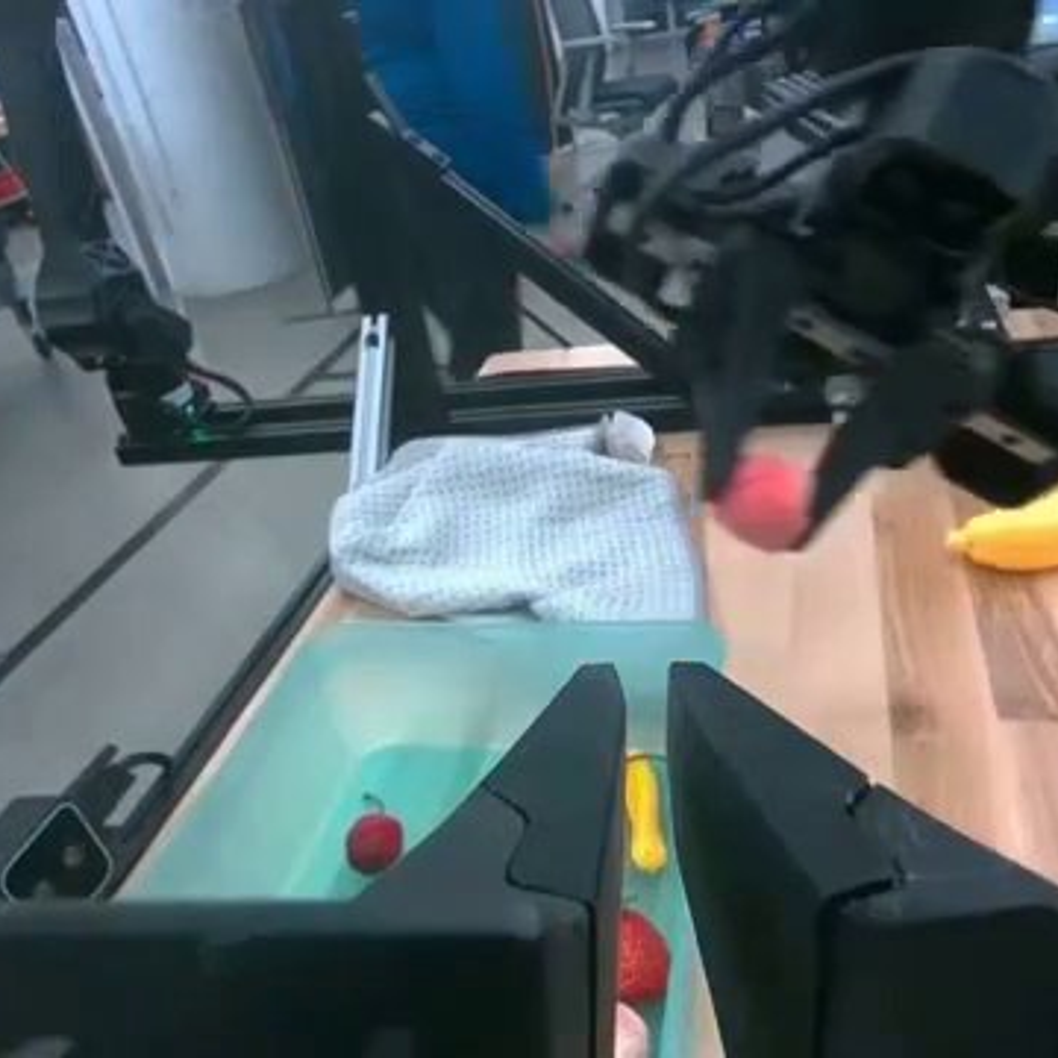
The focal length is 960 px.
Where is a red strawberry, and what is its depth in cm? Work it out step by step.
Location: (645, 959)
Opposite edges: (643, 918), (643, 1000)
Size in pixels = 1000 - 918 = 82 px
Real size: about 2.7 cm
Depth = focal length * real size / size in pixels = 960 * 2.7 / 82 = 31.6 cm
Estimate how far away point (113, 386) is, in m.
0.78
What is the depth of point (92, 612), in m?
2.28
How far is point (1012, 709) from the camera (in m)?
0.41
